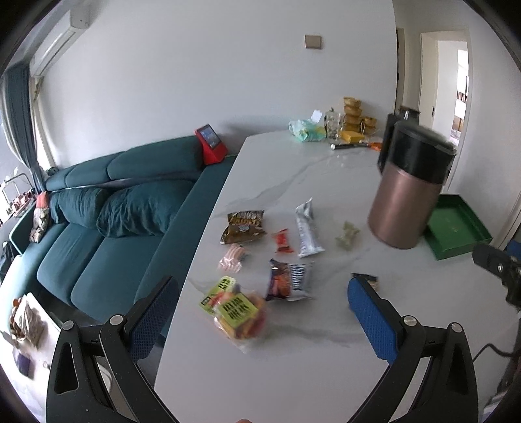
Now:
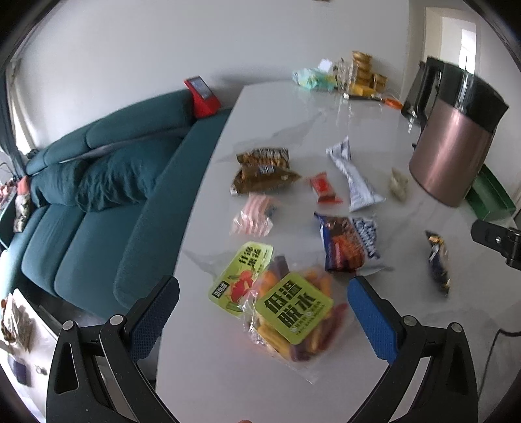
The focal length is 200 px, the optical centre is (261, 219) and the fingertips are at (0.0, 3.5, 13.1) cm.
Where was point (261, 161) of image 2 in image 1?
[242, 220]
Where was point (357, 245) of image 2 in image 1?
[288, 281]
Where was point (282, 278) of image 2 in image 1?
[234, 296]
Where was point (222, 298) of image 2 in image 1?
[206, 305]
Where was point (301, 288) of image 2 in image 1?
[242, 301]
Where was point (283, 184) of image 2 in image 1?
[253, 239]
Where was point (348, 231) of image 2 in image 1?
[285, 272]
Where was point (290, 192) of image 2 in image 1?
[259, 243]
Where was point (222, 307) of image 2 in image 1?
[205, 310]
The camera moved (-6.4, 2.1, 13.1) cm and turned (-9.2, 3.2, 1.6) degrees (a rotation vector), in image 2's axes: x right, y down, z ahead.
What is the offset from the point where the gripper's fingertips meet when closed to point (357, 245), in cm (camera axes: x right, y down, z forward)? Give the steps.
Match in image 1: (288, 281)
Lens distortion: too large to triangulate
Depth by eye: about 17.0 cm
Right of the camera: about 8.9 cm
Down from the camera: about 2.4 cm
Offset = (right, down, depth) - fingertips = (8.9, 2.4, 17.0) - (0.0, 3.5, 13.1) = (8.9, -1.1, 3.9) cm
Would the fingertips close on that exact spot? no
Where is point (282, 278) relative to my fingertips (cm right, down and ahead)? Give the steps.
Match in image 1: (234, 296)
Lens distortion: small
With the camera's turn undone = (234, 296) rotated by (9.2, -3.2, -1.6) degrees = (226, 262)
Parallax in x = 226 - 282 = -56 px
Pixels from centre = 226 - 261 = -35 px
Depth = (focal length * move right - pixels from centre * move ahead) / parallax = (200 * (-6.4) - (-35) * 13.1) / (-56) = (-1280 - (-458.5)) / (-56) = -821.5 / (-56) = 14.7 cm
Right of the camera: about 1.6 cm
Down from the camera: about 4.5 cm
Offset = (right, down, depth) - fingertips = (1.6, 4.5, 14.7) - (0.0, 3.5, 13.1) = (1.6, 1.0, 1.6) cm
Would the fingertips close on that exact spot? maybe
